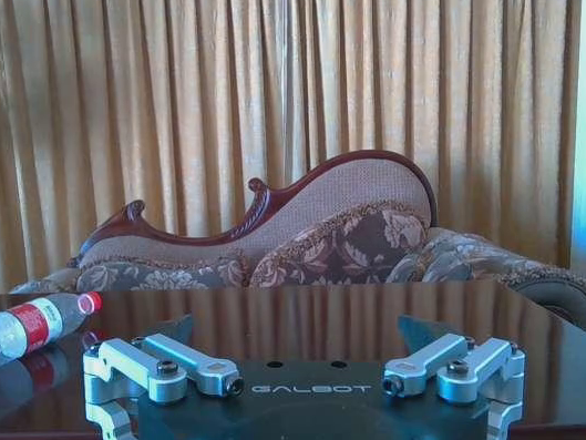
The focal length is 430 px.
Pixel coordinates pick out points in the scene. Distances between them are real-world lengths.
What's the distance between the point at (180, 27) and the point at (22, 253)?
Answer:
1.627 meters
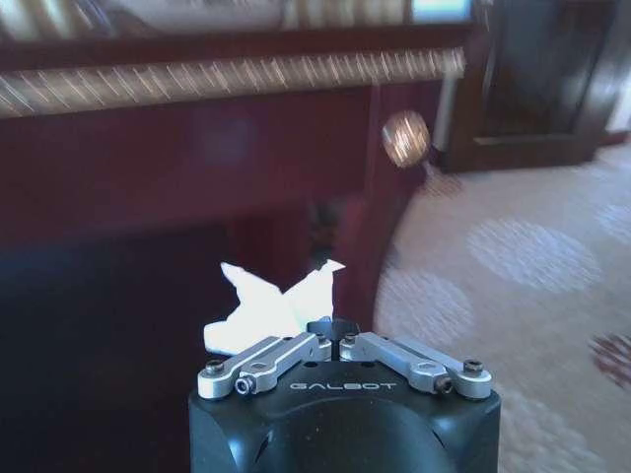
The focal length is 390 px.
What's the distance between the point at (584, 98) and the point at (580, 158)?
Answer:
0.334 meters
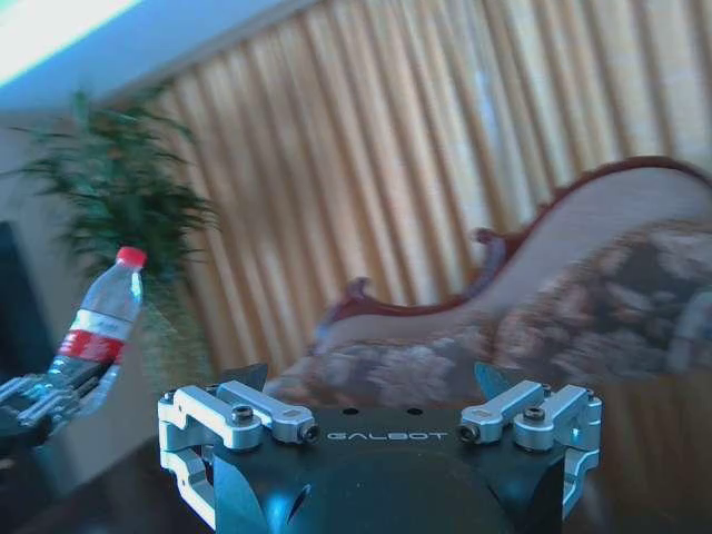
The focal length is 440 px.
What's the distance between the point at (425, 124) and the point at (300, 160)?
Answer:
0.739 meters
